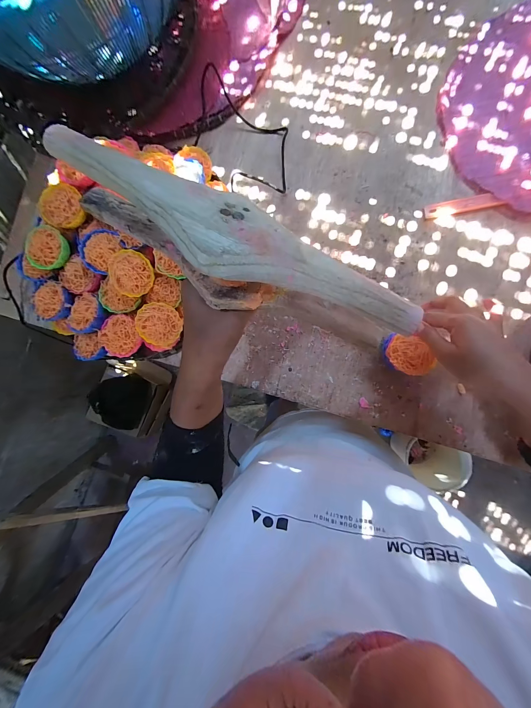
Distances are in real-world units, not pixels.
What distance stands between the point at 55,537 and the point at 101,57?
1.549 meters

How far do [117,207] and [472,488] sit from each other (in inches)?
63.37

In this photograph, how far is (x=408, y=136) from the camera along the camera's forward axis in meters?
0.407

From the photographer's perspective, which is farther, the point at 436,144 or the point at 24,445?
the point at 24,445

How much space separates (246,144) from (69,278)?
0.351 meters

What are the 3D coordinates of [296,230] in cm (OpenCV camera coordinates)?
(5.1, -20.0, 42.4)

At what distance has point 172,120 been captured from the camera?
426mm

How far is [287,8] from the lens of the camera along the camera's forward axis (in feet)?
1.375

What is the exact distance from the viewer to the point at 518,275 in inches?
15.52

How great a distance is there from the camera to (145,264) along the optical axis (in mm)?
354

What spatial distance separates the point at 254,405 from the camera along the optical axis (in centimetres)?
124.8

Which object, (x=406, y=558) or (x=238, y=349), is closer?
(x=406, y=558)

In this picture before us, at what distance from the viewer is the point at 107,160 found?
0.576 ft

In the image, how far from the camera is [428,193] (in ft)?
1.330

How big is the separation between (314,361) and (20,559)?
142.6 cm

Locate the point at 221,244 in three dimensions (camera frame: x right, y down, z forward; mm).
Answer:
(-28, -69, 165)

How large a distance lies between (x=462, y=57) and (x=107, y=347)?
2.264 feet

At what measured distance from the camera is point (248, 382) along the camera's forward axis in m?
0.424

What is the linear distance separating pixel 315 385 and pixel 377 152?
1.246ft

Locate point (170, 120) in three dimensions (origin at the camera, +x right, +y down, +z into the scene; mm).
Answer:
(-155, -379, 425)

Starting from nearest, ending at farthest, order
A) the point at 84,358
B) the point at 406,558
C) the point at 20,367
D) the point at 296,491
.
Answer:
1. the point at 406,558
2. the point at 296,491
3. the point at 84,358
4. the point at 20,367

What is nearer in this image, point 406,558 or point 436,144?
point 406,558

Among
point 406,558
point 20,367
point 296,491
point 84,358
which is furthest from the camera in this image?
point 20,367
